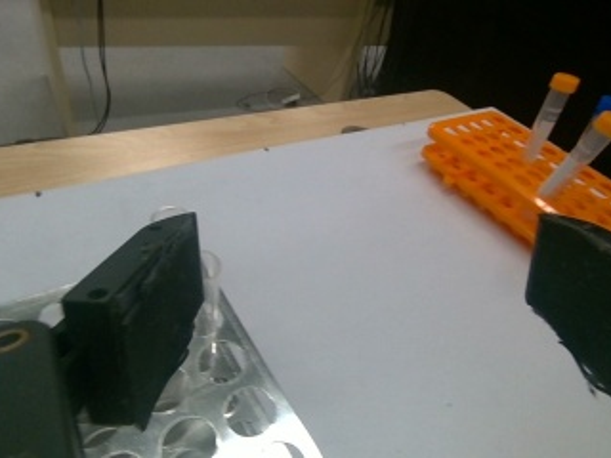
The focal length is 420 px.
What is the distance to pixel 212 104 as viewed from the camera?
1.85 metres

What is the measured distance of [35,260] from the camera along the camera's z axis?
275 mm

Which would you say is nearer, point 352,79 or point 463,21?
point 463,21

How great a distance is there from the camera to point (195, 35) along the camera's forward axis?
1.48m

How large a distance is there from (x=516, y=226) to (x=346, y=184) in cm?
16.2

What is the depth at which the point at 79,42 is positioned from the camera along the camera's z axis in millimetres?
1320

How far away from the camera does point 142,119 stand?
1670mm

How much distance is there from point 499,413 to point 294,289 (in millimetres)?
152

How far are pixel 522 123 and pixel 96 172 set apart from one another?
3.863ft

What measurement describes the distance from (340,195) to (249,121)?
179mm

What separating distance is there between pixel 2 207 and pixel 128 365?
0.31m

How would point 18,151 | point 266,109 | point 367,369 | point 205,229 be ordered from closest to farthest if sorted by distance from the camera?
point 367,369 → point 205,229 → point 18,151 → point 266,109

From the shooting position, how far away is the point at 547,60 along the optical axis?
3.542 ft

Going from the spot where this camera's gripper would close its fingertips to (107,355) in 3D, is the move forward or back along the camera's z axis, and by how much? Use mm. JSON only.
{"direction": "back", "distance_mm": 46}

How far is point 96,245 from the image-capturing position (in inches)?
11.52

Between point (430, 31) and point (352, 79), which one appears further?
point (352, 79)

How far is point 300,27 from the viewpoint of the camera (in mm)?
1650

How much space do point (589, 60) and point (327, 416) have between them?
3.780ft

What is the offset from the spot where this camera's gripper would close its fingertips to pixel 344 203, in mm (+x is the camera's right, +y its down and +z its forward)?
(22, -26, 267)

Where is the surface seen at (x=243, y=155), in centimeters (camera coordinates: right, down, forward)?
(-6.0, -7.1, 40.6)

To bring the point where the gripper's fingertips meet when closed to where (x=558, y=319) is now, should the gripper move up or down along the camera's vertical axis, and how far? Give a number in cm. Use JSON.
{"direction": "down", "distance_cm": 1.7}

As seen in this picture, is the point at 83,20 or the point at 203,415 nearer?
the point at 203,415

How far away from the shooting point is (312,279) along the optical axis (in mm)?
304

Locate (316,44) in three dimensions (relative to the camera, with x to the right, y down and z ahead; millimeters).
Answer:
(46, -775, 1739)

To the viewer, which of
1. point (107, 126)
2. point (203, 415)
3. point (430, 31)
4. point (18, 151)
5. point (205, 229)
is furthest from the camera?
point (107, 126)

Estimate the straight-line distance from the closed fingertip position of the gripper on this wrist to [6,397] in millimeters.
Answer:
81

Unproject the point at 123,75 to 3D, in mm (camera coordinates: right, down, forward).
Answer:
(-812, -687, 1876)
